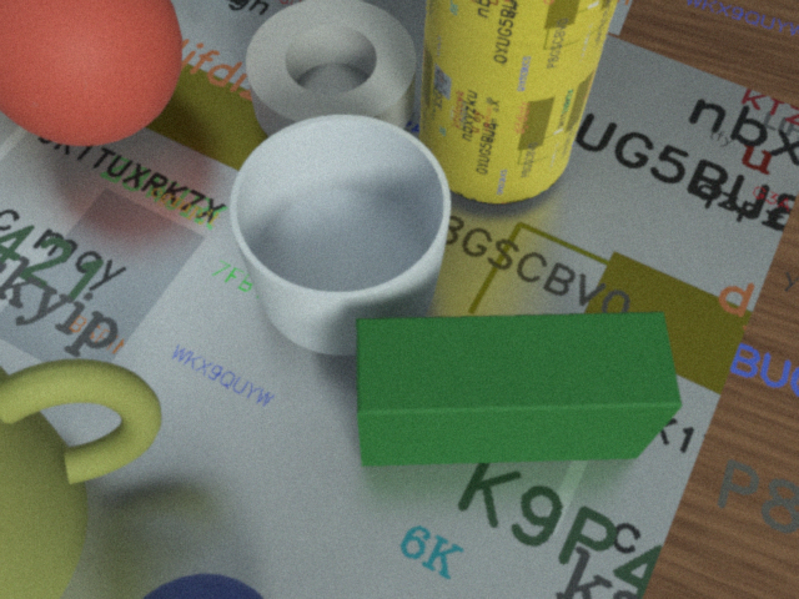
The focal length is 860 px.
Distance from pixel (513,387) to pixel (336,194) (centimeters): 10.5
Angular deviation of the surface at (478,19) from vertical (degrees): 0
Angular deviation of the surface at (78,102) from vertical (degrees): 13
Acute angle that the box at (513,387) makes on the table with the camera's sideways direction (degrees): 2
